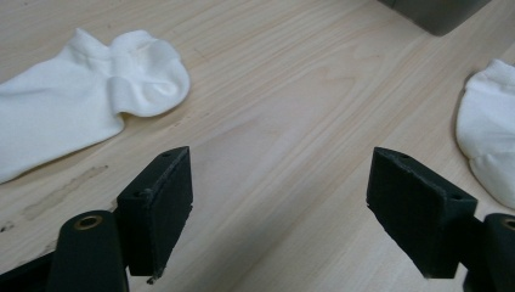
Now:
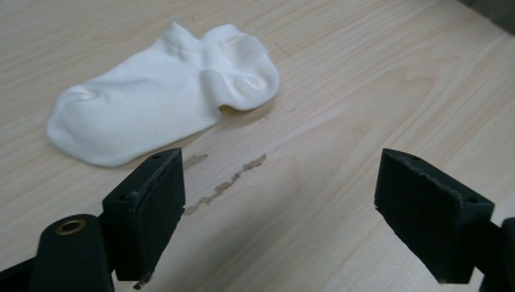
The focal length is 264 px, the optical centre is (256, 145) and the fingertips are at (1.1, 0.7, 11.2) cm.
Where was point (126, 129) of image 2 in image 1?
[7, 143]
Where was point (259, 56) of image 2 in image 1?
[170, 61]
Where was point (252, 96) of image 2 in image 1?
[158, 102]
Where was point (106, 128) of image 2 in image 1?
out of view
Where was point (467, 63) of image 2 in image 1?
[388, 62]
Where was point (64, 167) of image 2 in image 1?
out of view
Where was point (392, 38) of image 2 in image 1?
[316, 39]
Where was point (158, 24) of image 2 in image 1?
[70, 33]
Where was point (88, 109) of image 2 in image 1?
out of view
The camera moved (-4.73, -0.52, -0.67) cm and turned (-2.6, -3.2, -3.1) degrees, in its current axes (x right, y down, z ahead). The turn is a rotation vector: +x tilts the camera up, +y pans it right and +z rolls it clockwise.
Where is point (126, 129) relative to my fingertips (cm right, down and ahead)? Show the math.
In image 1: (7, 143)
Lens distortion: small
With the camera's turn undone = (7, 143) rotated by (2.6, 3.2, 3.1) degrees = (34, 119)
Parallax in x = 34 - 126 = -92 px
Pixels from centre = 34 - 256 = -222 px
Depth = (focal length · move right - pixels from centre · move ahead) / parallax = (264 · (-4.73) - (-222) · (-0.67)) / (-92) = (-1248.72 - 148.74) / (-92) = -1397.46 / (-92) = 15.2 cm
Right of the camera = (x - centre x) · depth / focal length = (126 - 256) · 15.2 / 264 = -7.5 cm
Down from the camera = (y - centre y) · depth / focal length = (129 - 145) · 15.2 / 264 = -0.9 cm
From the fingertips = (right, down, depth) - fingertips = (-7.5, -0.9, 15.2) - (1.1, 0.7, 11.2) = (-8.6, -1.6, 4.0) cm
Between the fingers? no
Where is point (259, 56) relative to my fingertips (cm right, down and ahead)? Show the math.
In image 1: (170, 61)
Lens distortion: small
With the camera's turn undone = (170, 61) rotated by (2.6, 3.2, 3.1) degrees = (190, 45)
Parallax in x = 190 - 259 = -69 px
Pixels from centre = 190 - 256 = -66 px
Depth = (focal length · move right - pixels from centre · move ahead) / parallax = (264 · (-4.73) - (-66) · (-0.67)) / (-69) = (-1248.72 - 44.22) / (-69) = -1292.94 / (-69) = 18.7 cm
Right of the camera = (x - centre x) · depth / focal length = (259 - 256) · 18.7 / 264 = 0.2 cm
Down from the camera = (y - centre y) · depth / focal length = (56 - 145) · 18.7 / 264 = -6.3 cm
From the fingertips = (right, down, depth) - fingertips = (0.2, -6.3, 18.7) - (1.1, 0.7, 11.2) = (-0.9, -7.0, 7.5) cm
Between the fingers? no
